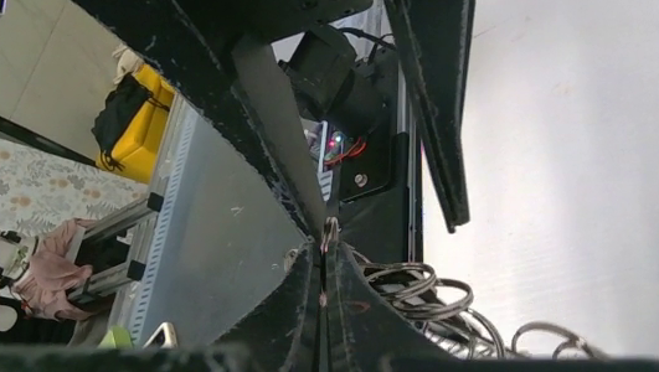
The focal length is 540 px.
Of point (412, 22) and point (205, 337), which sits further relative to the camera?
point (205, 337)

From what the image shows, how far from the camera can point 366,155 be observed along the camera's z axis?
58.5cm

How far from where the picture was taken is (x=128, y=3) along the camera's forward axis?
0.377ft

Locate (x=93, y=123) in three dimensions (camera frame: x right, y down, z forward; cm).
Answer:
(-117.7, -31.2, 266.2)

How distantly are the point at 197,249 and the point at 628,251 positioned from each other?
56.0cm

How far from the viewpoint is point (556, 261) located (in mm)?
389

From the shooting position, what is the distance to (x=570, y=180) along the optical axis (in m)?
0.410

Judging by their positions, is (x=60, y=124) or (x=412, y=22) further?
(x=60, y=124)

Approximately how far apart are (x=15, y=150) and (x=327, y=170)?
2.213 meters

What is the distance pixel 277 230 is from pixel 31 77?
2367 mm

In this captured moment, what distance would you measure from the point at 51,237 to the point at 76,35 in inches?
80.93

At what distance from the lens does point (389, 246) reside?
51.1cm

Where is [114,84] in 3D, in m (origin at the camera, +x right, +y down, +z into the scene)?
(-1.116, -0.525, 2.773)

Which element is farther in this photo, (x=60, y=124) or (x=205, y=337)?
(x=60, y=124)

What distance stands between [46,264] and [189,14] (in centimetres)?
100.0

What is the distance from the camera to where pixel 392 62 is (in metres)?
0.625

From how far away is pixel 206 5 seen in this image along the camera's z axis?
0.131 metres

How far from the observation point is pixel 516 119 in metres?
0.472

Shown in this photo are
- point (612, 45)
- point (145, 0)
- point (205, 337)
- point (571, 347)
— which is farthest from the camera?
point (205, 337)

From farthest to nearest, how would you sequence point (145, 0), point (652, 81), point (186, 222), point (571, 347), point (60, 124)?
point (60, 124), point (186, 222), point (652, 81), point (571, 347), point (145, 0)

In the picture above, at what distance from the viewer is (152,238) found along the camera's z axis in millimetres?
872

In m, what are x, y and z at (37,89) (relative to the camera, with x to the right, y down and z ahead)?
(-1.383, -0.456, 2.525)

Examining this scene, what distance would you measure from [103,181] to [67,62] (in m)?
0.654
